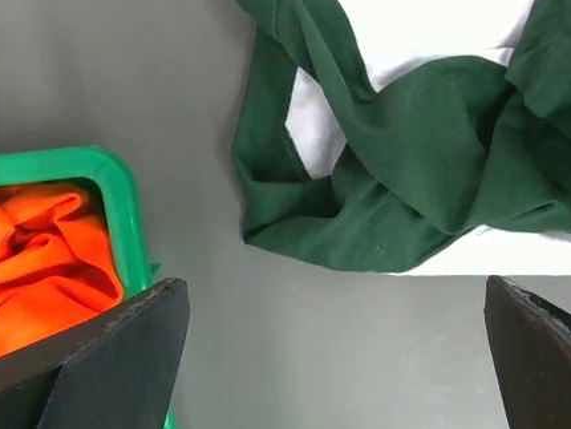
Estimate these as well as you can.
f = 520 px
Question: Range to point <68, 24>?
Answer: 26.0 centimeters

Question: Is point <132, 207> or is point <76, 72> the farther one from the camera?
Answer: point <76, 72>

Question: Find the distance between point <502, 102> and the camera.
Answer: 24.4 centimeters

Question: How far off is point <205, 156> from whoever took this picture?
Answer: 27.5 centimeters

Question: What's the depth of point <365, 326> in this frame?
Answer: 29.7 centimeters

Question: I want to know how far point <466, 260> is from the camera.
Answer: 27.7 centimeters

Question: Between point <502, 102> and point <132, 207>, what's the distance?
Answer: 17.7 centimeters

